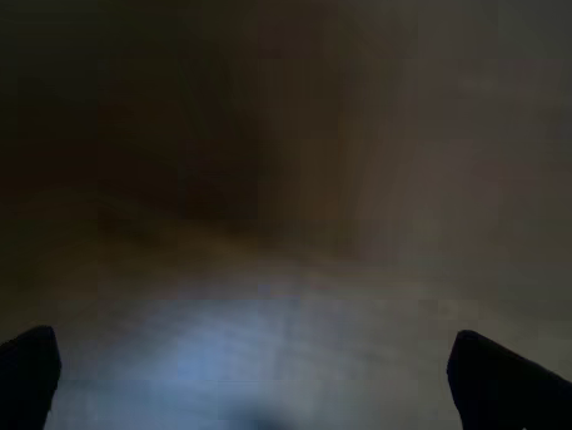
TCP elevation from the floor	88 mm
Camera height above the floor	183 mm
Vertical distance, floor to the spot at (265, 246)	0 mm
